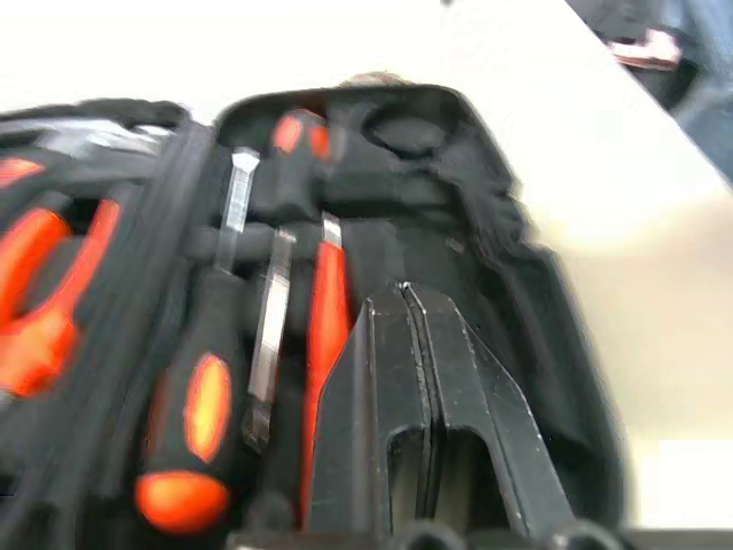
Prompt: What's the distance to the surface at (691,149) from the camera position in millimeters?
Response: Roughly 255 mm

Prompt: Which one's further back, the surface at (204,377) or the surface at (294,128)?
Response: The surface at (294,128)

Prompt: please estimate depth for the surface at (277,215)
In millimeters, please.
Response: Roughly 186 mm

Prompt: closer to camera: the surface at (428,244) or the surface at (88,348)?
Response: The surface at (88,348)

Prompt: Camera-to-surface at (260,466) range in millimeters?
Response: Roughly 126 mm

